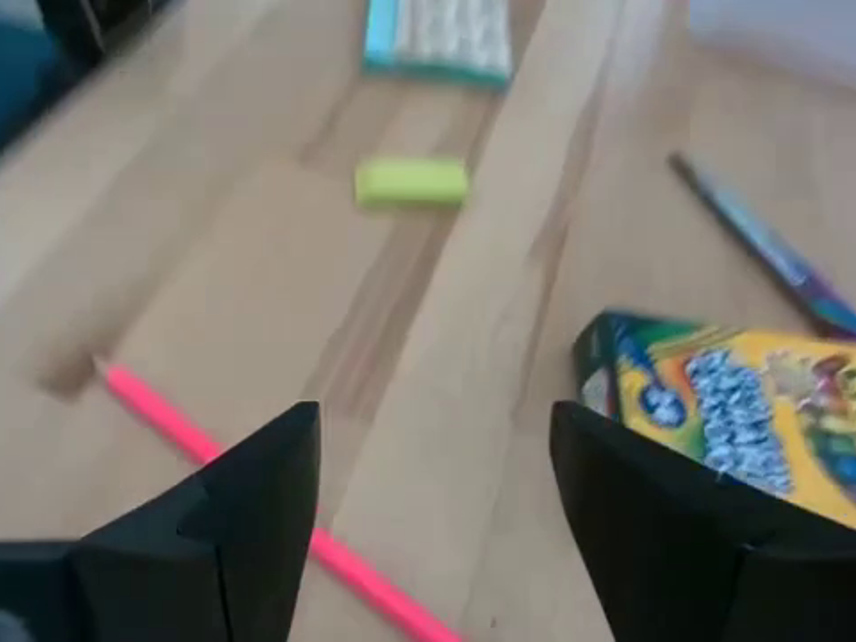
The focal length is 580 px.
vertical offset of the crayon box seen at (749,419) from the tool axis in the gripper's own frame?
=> Shift 1.5 inches down.
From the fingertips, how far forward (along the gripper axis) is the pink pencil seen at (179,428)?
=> Close to 2.7 inches.
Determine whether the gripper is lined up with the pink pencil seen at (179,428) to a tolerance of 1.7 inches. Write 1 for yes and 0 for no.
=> 0
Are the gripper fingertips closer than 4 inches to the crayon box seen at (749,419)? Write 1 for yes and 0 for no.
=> 0
